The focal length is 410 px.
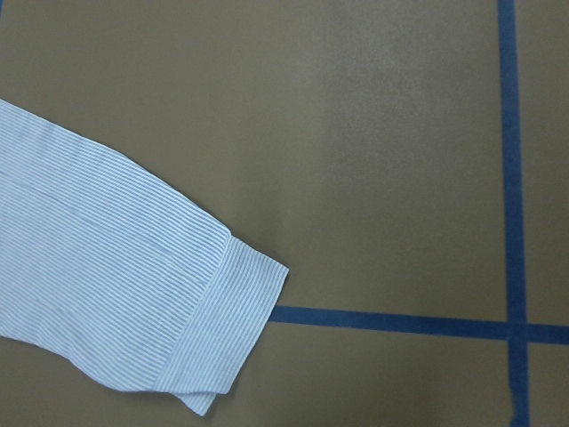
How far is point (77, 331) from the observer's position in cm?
27.8

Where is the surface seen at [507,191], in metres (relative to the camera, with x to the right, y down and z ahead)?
(0.129, -0.012, 0.238)

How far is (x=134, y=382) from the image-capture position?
0.26 meters

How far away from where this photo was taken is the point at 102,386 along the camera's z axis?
0.889 ft

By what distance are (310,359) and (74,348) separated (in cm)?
16.0

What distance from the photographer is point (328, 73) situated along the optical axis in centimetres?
27.4

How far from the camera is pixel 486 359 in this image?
226 mm

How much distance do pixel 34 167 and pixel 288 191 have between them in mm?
199

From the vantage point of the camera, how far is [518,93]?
246mm

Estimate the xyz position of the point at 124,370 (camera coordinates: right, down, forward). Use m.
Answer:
(-0.104, 0.102, 0.264)

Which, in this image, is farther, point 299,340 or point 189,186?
point 189,186

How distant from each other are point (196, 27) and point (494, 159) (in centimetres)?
22.4

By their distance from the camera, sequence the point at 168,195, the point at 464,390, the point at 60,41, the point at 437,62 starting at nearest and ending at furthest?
the point at 464,390 < the point at 437,62 < the point at 168,195 < the point at 60,41

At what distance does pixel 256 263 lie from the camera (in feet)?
0.85

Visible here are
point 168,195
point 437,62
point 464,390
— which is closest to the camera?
point 464,390

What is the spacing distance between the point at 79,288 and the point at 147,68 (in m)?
0.17

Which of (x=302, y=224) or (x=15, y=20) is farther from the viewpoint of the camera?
(x=15, y=20)

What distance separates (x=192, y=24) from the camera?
30.4 centimetres

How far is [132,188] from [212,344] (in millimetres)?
122

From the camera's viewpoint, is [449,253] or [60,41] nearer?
[449,253]

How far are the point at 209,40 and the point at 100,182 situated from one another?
13.0 cm

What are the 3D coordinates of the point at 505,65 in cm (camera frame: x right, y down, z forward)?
(13.4, -9.0, 25.1)

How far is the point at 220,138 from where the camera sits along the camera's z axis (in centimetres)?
28.3
